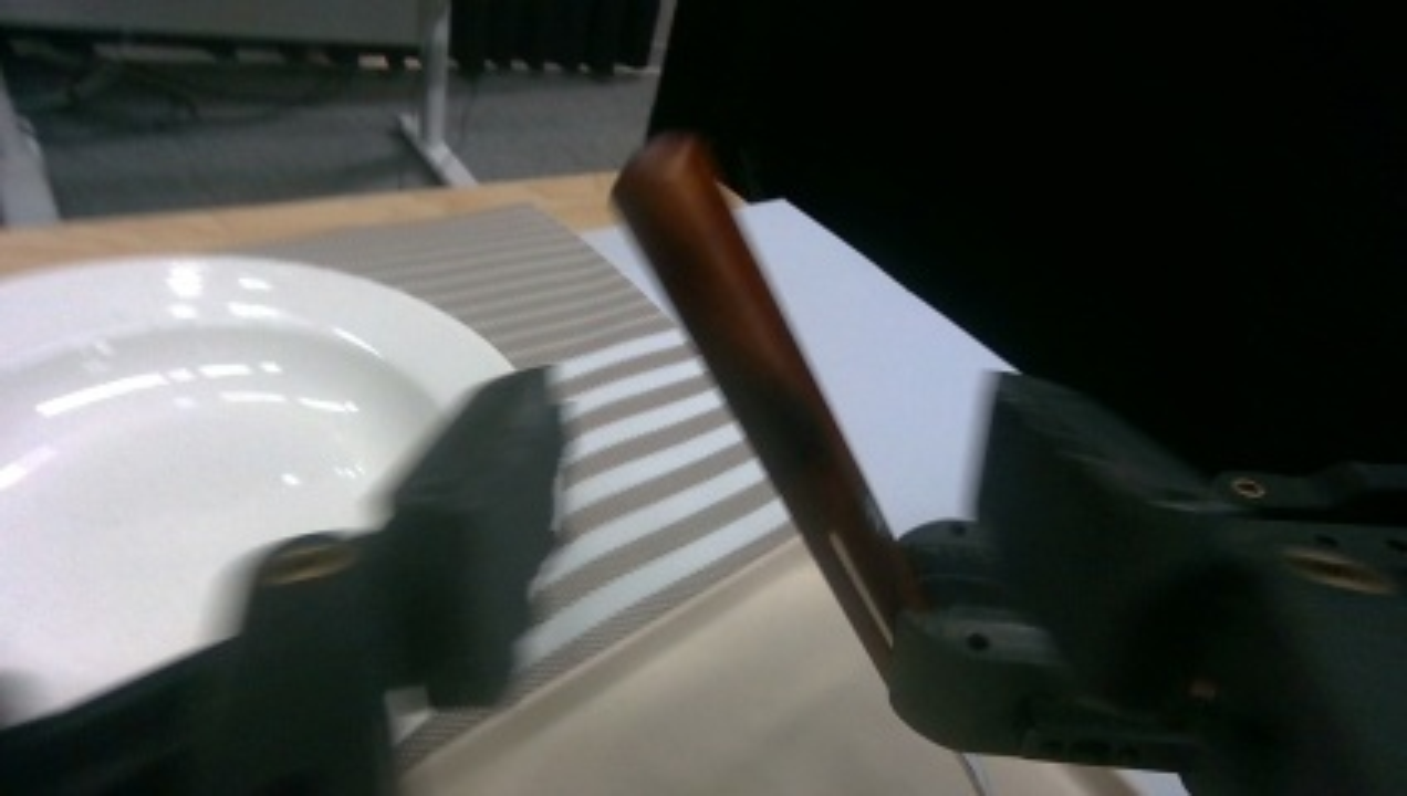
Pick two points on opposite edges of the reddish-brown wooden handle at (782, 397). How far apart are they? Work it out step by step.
Physical size ~ 1.1 cm
Edges: (738, 420), (815, 381)
Apparent size = sqrt((815 - 738)**2 + (420 - 381)**2) = 86 px
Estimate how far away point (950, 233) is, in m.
0.924
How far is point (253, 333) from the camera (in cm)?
26.8
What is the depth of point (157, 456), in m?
0.238
